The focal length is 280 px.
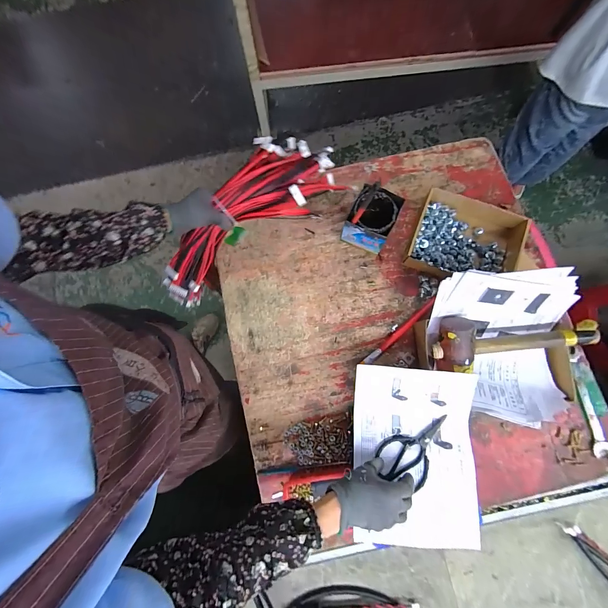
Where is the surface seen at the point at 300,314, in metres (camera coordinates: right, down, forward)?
(-0.007, 0.023, 0.634)

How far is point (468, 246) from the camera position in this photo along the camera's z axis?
0.630 m

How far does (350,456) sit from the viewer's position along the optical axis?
56.4 cm

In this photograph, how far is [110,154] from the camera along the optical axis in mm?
1697

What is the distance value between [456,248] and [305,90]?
4.455 feet

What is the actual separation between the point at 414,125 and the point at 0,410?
1.816 meters

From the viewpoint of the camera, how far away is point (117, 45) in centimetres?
154.8

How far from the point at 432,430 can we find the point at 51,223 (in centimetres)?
68.8

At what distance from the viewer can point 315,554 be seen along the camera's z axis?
555mm

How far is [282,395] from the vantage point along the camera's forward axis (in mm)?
599

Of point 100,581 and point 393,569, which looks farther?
point 393,569

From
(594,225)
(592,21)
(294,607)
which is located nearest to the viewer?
(294,607)

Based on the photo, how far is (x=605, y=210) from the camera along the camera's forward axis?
1.380 metres

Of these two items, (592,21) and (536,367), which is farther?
(592,21)

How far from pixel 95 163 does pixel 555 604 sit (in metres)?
2.547

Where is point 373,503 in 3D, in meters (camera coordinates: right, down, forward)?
(0.102, 0.293, 0.416)

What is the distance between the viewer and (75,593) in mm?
179

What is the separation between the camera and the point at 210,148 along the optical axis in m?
1.650

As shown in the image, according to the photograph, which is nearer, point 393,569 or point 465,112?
point 393,569

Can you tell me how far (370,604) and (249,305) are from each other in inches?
24.42

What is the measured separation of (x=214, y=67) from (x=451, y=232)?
63.74 inches

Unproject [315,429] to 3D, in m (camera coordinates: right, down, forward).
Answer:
(0.023, 0.257, 0.582)

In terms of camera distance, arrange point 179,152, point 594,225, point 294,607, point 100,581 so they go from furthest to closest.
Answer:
1. point 179,152
2. point 594,225
3. point 294,607
4. point 100,581
